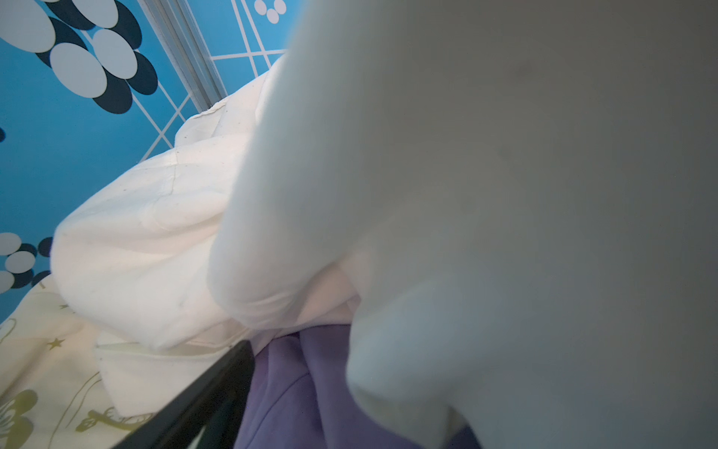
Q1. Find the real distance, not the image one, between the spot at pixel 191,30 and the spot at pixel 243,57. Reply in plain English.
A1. About 0.069 metres apart.

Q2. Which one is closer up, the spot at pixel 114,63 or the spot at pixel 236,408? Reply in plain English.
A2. The spot at pixel 236,408, by the look of it.

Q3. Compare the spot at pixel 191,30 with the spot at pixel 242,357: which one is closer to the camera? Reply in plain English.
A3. That's the spot at pixel 242,357.

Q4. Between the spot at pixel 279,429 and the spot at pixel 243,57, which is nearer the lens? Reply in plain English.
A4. The spot at pixel 279,429 sits closer.

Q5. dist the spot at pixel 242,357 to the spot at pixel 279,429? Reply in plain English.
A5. Close to 0.049 metres.

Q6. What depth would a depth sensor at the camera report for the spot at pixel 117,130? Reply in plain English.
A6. Its depth is about 0.288 metres.

